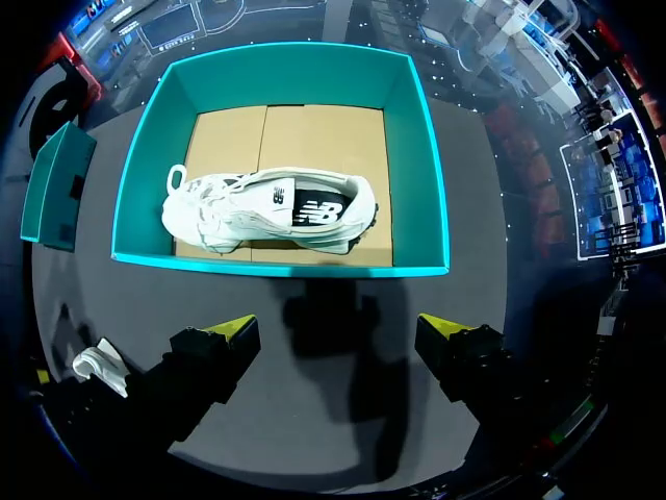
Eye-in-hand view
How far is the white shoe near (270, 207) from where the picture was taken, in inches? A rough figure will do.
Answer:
9
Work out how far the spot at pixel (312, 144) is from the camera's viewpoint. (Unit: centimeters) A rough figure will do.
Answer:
33
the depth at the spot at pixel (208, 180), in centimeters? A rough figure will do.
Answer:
23
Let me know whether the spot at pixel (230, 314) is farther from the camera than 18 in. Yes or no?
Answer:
no
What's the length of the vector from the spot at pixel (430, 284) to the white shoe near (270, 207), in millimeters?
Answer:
273
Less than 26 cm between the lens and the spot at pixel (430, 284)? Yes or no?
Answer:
no
